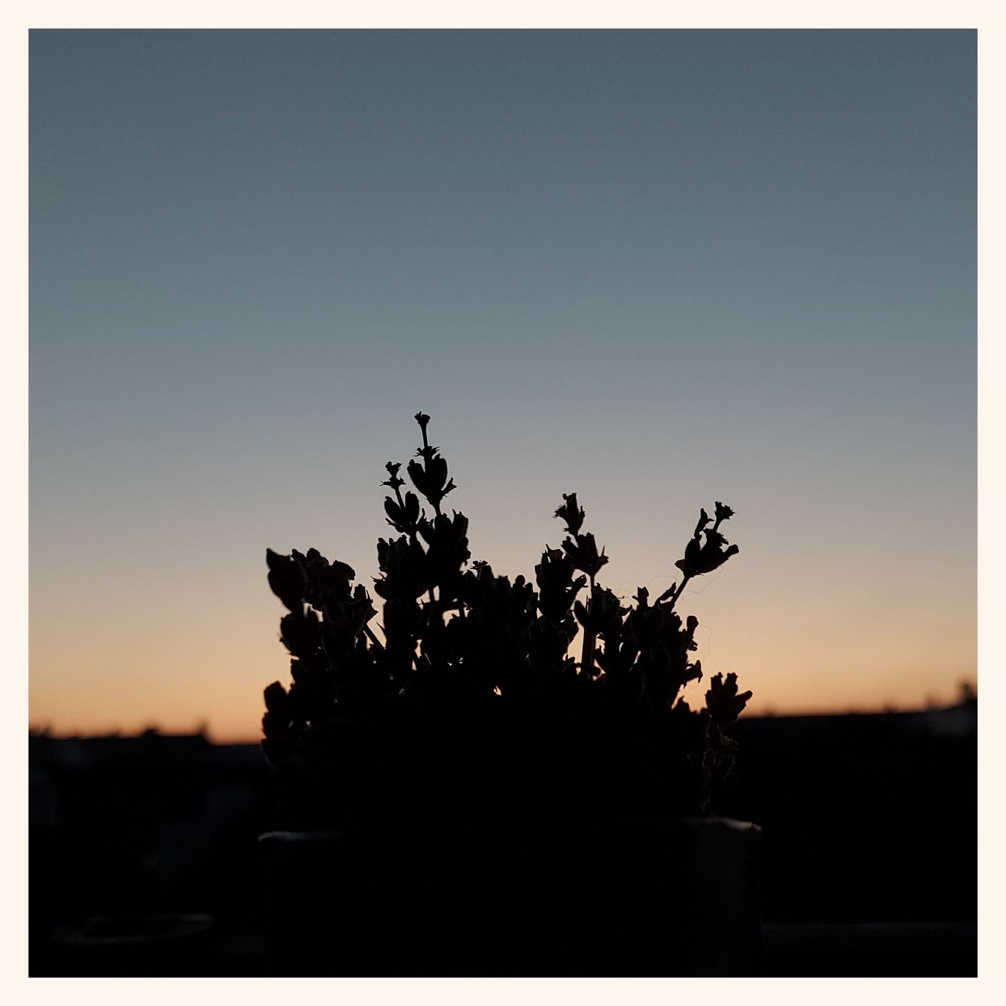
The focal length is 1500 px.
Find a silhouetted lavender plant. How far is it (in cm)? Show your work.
Position in the image: (488, 678)
Opposite edges: (290, 662), (745, 698)
Size in the image = √((745 - 290)² + (698 - 662)²) = 456 px
True size ≈ 13.0 cm
Depth = focal length × true size / size in the image = 1500 × 13.0 / 456 = 42.8 cm
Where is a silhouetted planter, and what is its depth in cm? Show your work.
Position in the image: (517, 898)
Opposite edges: (267, 902), (758, 894)
Size in the image = √((758 - 267)² + (902 - 894)²) = 491 px
True size ≈ 12.9 cm
Depth = focal length × true size / size in the image = 1500 × 12.9 / 491 = 39.4 cm
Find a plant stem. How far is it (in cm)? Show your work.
Position in the image: (587, 637)
Opposite edges: (590, 675), (591, 575)
Size in the image = √((591 - 590)² + (675 - 575)²) = 100 px
True size ≈ 3.0 cm
Depth = focal length × true size / size in the image = 1500 × 3.0 / 100 = 45.0 cm
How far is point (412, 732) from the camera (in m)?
0.409
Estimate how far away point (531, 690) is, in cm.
41.7
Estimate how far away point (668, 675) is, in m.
0.445
